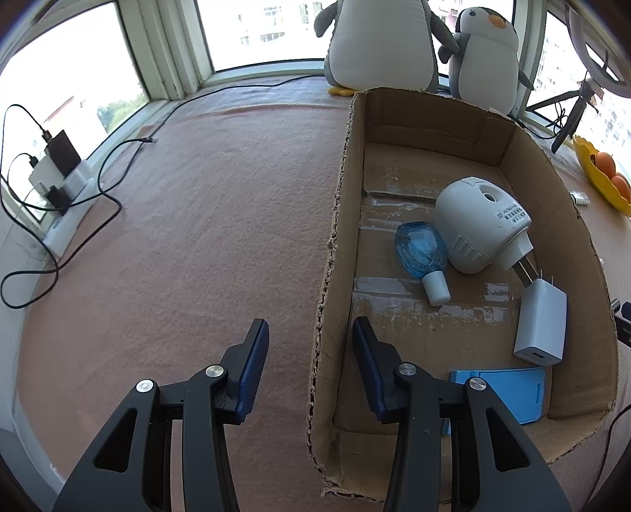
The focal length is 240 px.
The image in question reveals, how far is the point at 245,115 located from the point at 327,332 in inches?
12.54

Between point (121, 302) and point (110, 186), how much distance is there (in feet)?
0.696

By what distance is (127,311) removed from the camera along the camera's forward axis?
0.480ft

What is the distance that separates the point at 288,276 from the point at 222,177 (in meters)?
0.128

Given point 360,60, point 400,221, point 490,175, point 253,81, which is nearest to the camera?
point 400,221

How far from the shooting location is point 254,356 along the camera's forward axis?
9.1 cm

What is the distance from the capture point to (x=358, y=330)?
107 millimetres

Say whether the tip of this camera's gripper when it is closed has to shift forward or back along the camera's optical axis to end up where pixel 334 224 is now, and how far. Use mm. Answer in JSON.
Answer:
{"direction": "back", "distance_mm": 38}

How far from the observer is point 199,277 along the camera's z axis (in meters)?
0.157

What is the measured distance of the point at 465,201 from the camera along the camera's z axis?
0.115m

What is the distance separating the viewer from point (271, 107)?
0.288 m

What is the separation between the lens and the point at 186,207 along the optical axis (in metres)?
0.195

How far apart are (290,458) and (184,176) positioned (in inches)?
10.31

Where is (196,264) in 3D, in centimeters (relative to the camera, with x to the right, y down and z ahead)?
(-8.3, 0.2, 16.3)

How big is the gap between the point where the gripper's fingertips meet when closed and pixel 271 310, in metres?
0.026

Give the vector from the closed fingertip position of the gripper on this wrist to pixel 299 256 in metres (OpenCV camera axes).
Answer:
(-0.007, -0.038, 0.028)

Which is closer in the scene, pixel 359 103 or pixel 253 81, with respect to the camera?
pixel 359 103

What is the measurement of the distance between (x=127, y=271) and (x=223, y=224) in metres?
0.098

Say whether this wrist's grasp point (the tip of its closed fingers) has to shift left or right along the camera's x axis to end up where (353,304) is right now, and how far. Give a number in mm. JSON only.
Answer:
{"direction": "right", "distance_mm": 25}

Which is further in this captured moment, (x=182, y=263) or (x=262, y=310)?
(x=182, y=263)

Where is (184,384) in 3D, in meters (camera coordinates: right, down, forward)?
(-0.046, 0.044, 0.071)

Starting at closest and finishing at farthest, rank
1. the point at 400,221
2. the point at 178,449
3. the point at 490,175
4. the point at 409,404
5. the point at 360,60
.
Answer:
the point at 409,404
the point at 178,449
the point at 400,221
the point at 490,175
the point at 360,60

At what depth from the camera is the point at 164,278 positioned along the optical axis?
15.9cm

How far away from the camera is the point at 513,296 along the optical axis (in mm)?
123

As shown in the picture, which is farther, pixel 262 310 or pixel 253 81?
pixel 253 81

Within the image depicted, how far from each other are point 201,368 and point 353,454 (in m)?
0.099

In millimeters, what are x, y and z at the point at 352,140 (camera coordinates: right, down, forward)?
(25, -74, 133)
